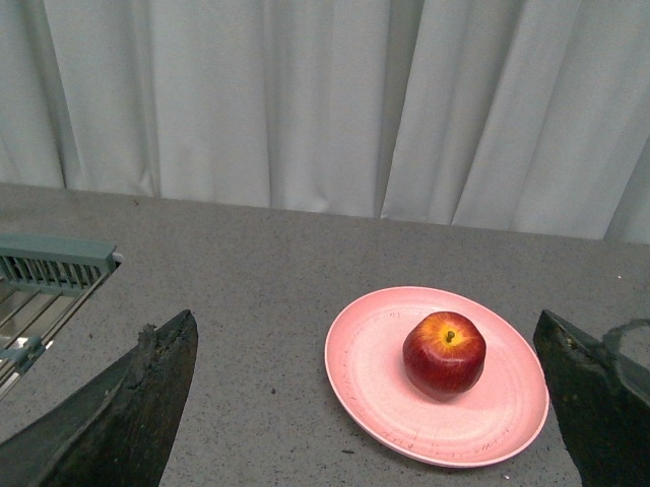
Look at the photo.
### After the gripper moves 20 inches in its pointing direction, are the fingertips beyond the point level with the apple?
Yep.

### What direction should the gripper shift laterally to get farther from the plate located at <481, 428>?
left

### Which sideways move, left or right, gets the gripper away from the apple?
left

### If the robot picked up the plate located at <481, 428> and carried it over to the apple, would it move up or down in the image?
up

